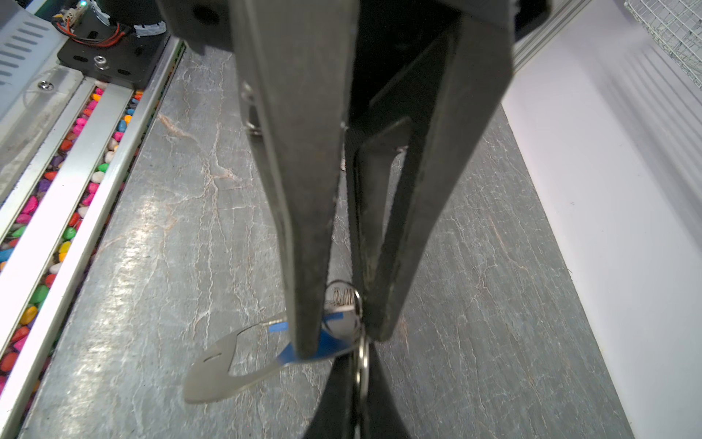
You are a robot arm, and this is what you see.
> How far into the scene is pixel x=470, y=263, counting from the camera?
38.0 cm
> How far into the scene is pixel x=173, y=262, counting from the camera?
22.1 cm
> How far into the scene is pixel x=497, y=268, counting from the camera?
40.0 cm
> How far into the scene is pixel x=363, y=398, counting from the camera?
6.5 cm
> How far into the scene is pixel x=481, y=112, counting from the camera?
6.2 cm
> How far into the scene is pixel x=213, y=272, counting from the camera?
23.2 cm
